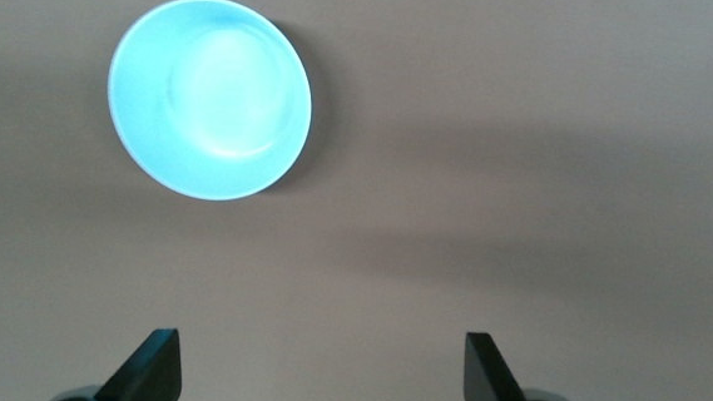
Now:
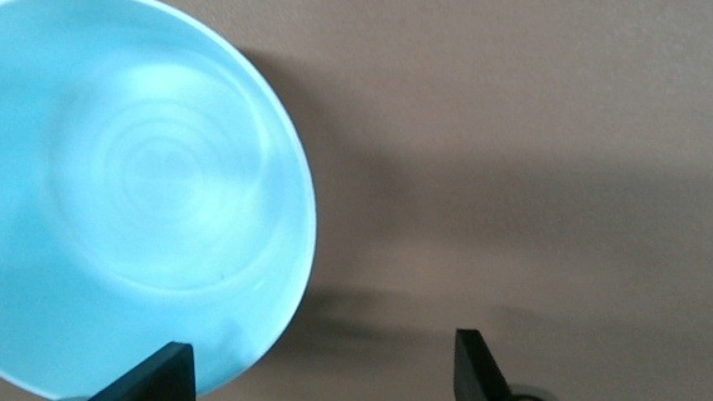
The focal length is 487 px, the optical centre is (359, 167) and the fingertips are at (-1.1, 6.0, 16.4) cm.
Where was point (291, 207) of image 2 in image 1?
[297, 113]
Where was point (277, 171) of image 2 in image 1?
[291, 94]
